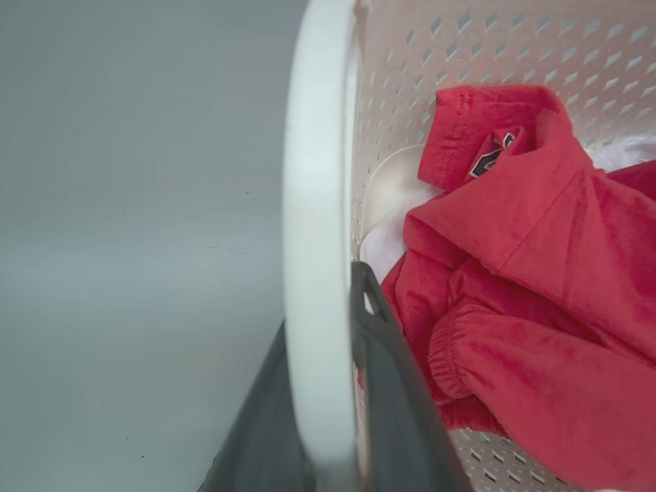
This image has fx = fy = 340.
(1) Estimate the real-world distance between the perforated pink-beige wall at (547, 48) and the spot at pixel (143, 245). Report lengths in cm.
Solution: 36.5
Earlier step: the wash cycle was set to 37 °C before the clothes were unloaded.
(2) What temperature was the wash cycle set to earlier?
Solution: 37 °C
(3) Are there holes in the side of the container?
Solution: Yes, its side is covered with small holes.
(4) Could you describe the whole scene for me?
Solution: A pale plastic basket with a perforated side holds a bunched-up red garment, with some white fabric peeking out around it. Dark gripper fingers reach in from the bottom at the basket's thick white rim. A plain grey surface fills the left side.
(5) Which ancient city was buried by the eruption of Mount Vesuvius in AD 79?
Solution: Pompeii was buried by the eruption of Mount Vesuvius in AD 79.
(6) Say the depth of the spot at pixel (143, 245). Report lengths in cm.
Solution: 34.7
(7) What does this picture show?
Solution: It shows a gripper at the rim of a light-coloured basket with red clothing inside, next to a plain grey surface.
